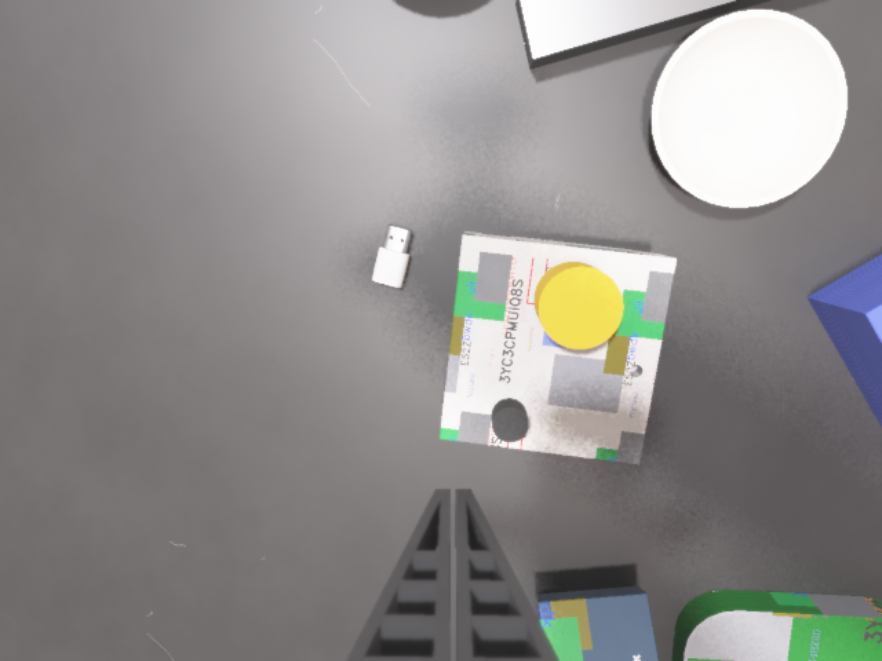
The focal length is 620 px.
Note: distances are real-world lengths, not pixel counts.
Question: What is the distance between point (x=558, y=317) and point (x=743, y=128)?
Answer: 13.7 cm.

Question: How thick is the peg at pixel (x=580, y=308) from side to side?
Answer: 3.4 cm.

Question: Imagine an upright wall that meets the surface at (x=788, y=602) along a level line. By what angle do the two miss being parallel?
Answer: 0 degrees.

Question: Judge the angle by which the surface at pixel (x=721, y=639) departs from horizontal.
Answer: 0 degrees.

